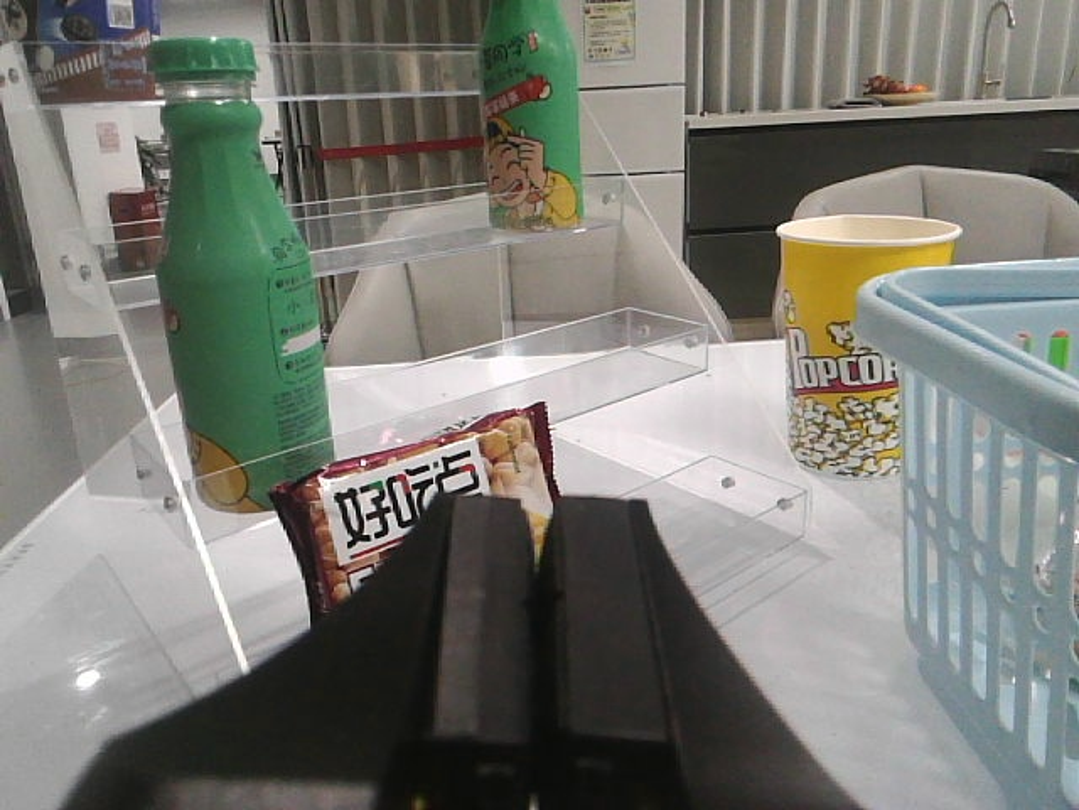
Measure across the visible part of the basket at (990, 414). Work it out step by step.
Actual span ≈ 21.2 cm
Edges: (967, 265), (967, 738)
Span in the image = 738 - 265 = 473 px
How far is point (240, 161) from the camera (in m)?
0.348
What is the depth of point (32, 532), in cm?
58.7
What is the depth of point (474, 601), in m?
0.088
